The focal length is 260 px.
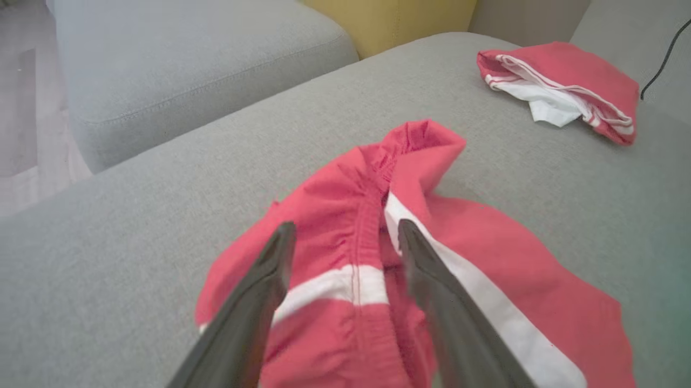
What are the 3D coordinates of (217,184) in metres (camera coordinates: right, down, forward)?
(-0.118, -0.020, 0.242)

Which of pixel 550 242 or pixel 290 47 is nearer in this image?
pixel 550 242

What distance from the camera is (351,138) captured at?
0.906 feet

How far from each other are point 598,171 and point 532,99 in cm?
10.8

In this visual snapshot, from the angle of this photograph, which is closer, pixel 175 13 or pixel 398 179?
pixel 398 179

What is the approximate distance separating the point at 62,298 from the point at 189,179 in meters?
0.128

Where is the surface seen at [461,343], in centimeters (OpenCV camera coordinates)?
(2.7, 3.2, 6.1)

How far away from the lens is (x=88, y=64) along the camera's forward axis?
481 mm

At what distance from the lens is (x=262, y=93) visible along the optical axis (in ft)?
1.670

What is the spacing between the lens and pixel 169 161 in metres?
0.270

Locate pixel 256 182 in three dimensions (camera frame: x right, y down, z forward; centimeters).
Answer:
(-8.1, -2.1, 24.0)

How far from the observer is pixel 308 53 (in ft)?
1.781

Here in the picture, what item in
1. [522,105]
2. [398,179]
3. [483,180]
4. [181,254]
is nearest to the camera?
[398,179]

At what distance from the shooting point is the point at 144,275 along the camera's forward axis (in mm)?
188

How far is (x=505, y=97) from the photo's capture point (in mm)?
330

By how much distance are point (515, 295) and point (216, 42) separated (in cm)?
62.8

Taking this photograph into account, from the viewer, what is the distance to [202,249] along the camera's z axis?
19.9 centimetres

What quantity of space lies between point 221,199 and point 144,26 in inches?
24.28

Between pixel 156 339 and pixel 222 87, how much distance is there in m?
0.440

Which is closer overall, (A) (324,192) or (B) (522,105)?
(A) (324,192)

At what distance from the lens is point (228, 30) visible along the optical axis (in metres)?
0.540

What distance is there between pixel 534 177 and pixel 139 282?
34.5cm

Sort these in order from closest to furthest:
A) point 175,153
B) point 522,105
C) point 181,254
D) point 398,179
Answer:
point 398,179, point 181,254, point 175,153, point 522,105
